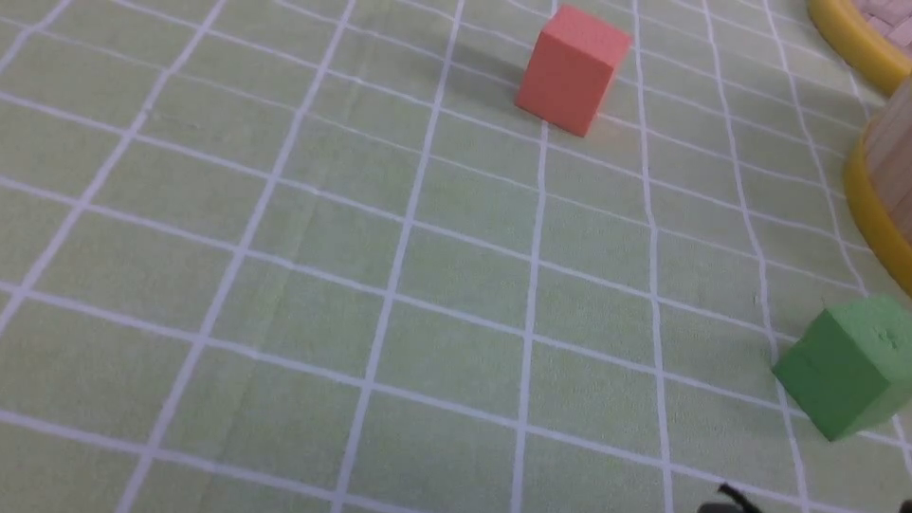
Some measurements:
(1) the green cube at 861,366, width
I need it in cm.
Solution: 5.0
